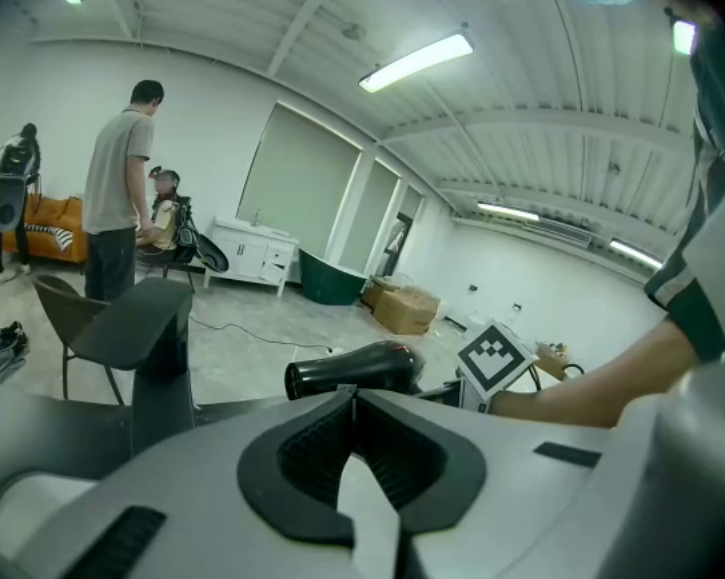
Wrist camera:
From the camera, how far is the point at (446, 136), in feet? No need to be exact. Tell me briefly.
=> It's roughly 8 feet from the lens.
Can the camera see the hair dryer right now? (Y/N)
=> Y
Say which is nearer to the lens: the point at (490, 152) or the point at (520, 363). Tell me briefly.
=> the point at (520, 363)
